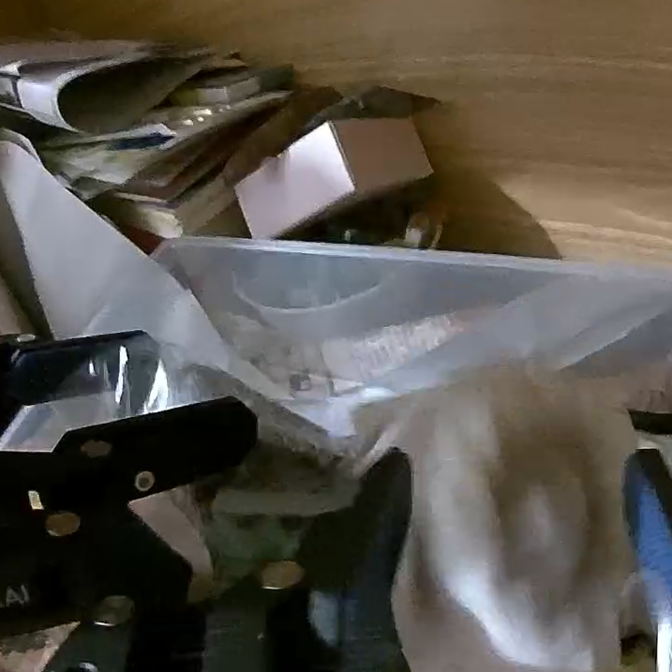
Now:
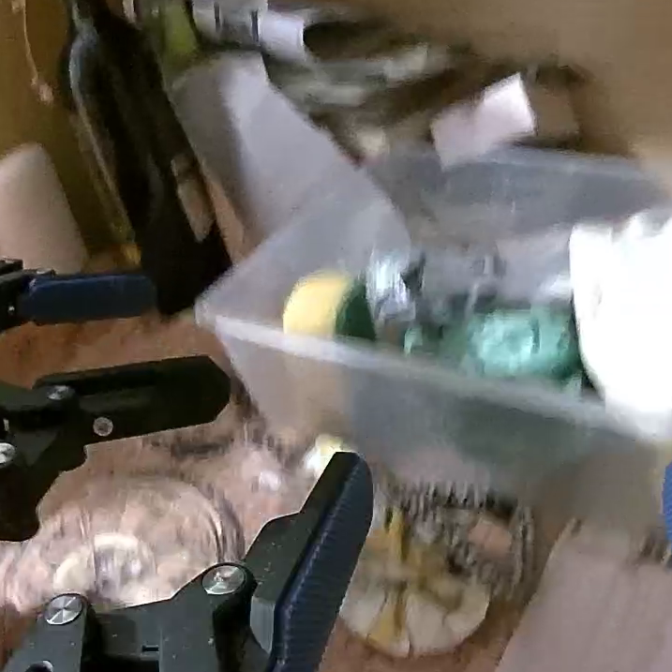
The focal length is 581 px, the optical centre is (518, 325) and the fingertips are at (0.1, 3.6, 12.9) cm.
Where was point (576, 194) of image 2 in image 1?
[410, 285]
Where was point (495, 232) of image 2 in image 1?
[319, 335]
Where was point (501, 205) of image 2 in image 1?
[323, 299]
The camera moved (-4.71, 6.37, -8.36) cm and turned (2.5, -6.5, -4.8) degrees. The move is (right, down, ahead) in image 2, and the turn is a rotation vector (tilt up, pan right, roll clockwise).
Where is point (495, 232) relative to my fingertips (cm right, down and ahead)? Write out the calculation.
Match in image 1: (319, 335)
Lens distortion: small
Without the rotation = (319, 335) rotated by (-2.5, 6.5, 4.8) degrees = (389, 346)
Disparity in y = 346 - 232 = 114 px
Pixels from centre = 346 - 325 = 21 px
Depth = (focal length * move down - pixels from centre * move ahead) / disparity = (581 * 6.37 - 21 * (-8.36)) / 114 = (3700.97 - (-175.56)) / 114 = 3876.53 / 114 = 34.0 cm
Right of the camera = (x - centre x) * depth / focal length = (495 - 518) * 34.0 / 581 = -1.3 cm
Down from the camera = (y - centre y) * depth / focal length = (232 - 325) * 34.0 / 581 = -5.4 cm
Offset = (right, down, depth) - fingertips = (-1.3, -5.4, 34.0) - (0.1, 3.6, 12.9) = (-1.4, -9.0, 21.1) cm
Would the fingertips close on that exact spot? no
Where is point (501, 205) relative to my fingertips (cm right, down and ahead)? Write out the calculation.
Match in image 1: (323, 299)
Lens distortion: small
Without the rotation = (323, 299) rotated by (-2.5, 6.5, 4.8) degrees = (396, 312)
Disparity in y = 312 - 205 = 107 px
Pixels from centre = 312 - 325 = -13 px
Depth = (focal length * move down - pixels from centre * move ahead) / disparity = (581 * 6.37 - (-13) * (-8.36)) / 107 = (3700.97 - 108.68) / 107 = 3592.29 / 107 = 33.6 cm
Right of the camera ≈ -1.0 cm
Down from the camera ≈ -7.1 cm
Offset = (right, down, depth) - fingertips = (-1.0, -7.1, 33.6) - (0.1, 3.6, 12.9) = (-1.1, -10.7, 20.7) cm
Would the fingertips close on that exact spot? no
